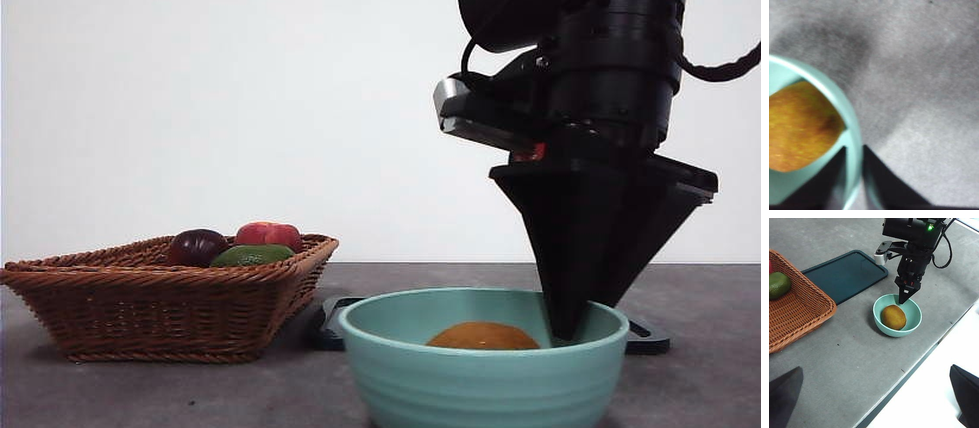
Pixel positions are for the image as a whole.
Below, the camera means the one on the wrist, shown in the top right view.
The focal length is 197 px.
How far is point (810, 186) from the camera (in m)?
0.08
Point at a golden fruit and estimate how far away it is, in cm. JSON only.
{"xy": [791, 127], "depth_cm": 11.7}
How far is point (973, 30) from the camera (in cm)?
12.5
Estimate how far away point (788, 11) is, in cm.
14.1
